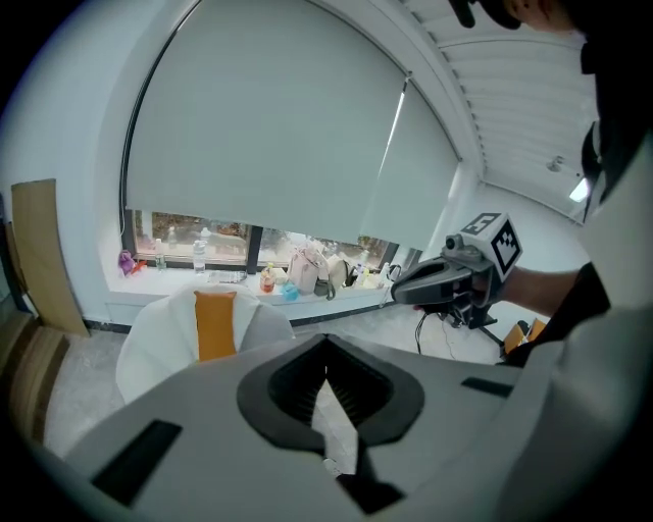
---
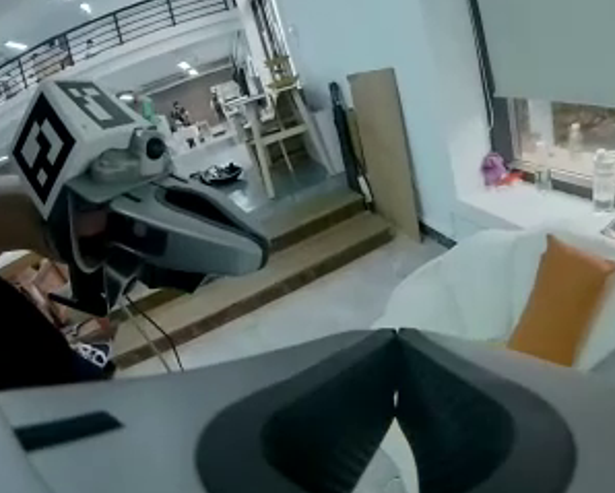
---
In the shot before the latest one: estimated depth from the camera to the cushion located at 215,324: 59 centimeters
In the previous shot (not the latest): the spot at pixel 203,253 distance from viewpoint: 85 centimeters
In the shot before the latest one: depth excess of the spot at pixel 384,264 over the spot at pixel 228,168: 113 centimeters
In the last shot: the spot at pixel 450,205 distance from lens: 135 centimeters
